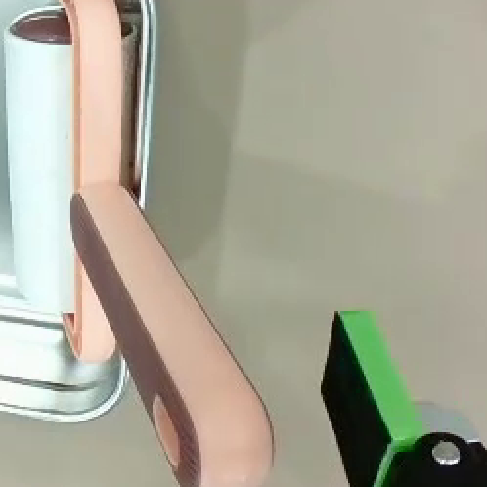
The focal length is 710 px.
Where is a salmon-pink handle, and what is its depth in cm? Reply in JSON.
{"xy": [153, 335], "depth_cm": 14.7}
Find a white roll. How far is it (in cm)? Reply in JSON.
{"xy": [40, 159], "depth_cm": 22.9}
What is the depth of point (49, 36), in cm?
22.3
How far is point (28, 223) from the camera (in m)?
0.242
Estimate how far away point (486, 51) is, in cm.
24.1
